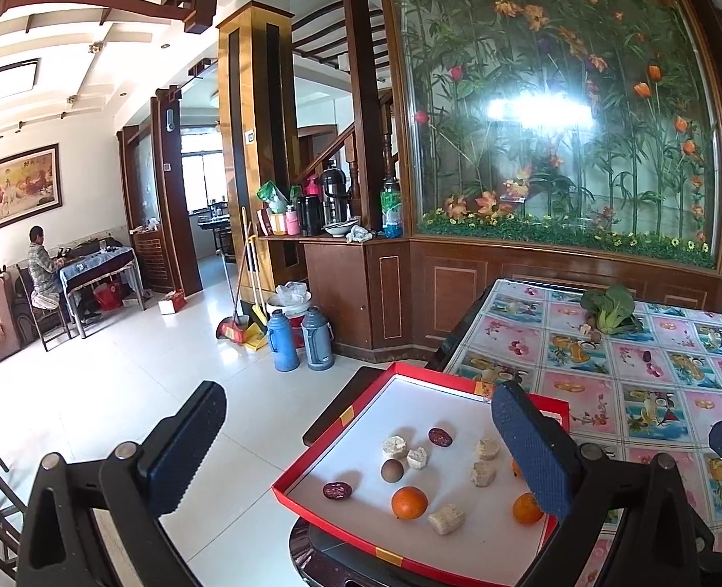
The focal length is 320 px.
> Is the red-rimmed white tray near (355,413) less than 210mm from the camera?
Nope
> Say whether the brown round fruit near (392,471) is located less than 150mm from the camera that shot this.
Nope
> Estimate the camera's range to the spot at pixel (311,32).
2537mm
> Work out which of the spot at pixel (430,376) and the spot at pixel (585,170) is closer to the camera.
The spot at pixel (430,376)
